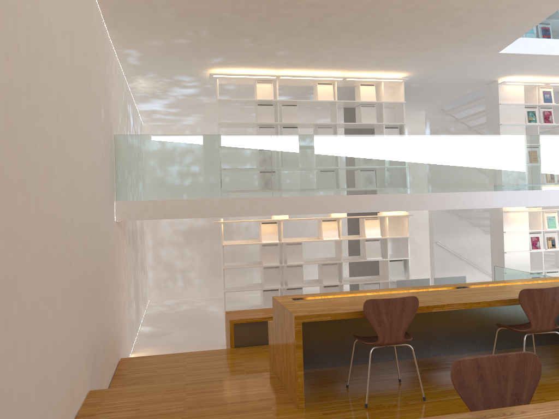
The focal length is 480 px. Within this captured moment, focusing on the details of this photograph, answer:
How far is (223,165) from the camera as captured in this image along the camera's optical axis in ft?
19.0

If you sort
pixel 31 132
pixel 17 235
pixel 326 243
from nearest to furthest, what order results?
1. pixel 17 235
2. pixel 31 132
3. pixel 326 243

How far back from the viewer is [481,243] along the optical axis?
1016 centimetres

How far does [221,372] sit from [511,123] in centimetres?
607

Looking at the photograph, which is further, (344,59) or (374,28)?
(344,59)

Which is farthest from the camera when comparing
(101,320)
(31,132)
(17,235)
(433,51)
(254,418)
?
(433,51)

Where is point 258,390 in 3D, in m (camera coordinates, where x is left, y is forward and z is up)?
(0.15, 3.48, -1.30)

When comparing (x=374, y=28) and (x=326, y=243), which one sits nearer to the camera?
(x=374, y=28)

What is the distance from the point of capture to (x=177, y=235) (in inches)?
425

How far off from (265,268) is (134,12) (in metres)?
3.96

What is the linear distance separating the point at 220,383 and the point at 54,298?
58.3 inches

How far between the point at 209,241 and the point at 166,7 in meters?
6.70

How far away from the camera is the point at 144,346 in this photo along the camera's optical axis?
22.8 ft

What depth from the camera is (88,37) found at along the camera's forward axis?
4.06 metres

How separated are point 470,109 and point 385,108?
339 centimetres

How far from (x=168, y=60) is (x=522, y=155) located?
16.2 feet

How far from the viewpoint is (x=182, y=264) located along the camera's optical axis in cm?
1080

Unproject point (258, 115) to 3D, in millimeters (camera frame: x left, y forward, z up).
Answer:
(306, 7054, 1364)

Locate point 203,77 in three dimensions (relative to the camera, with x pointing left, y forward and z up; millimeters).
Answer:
(1118, 7156, 1949)

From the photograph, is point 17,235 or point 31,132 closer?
point 17,235

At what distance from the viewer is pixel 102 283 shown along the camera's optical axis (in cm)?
439

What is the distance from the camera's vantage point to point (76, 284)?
3.31m

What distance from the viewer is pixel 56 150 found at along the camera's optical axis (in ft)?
9.41
